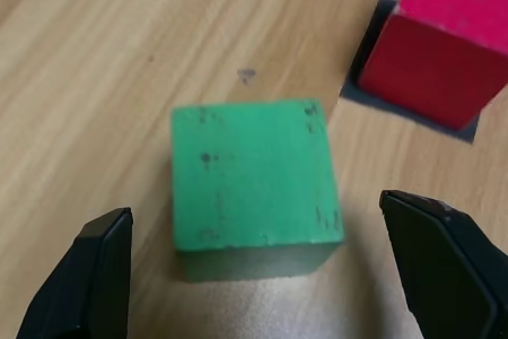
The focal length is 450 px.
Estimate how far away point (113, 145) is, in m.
0.17
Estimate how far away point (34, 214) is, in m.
0.16
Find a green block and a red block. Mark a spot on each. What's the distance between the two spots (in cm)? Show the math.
Green block: at (256, 214), depth ~ 12.0 cm
Red block: at (463, 29), depth ~ 13.9 cm
Gap across the image ~ 8.8 cm
Depth gap = 13.9 - 12.0 = 1.9 cm
Distance = sqrt(gap across the image**2 + depth gap**2) = sqrt(8.8**2 + 1.9**2) = 9.0 cm
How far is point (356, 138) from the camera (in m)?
0.17
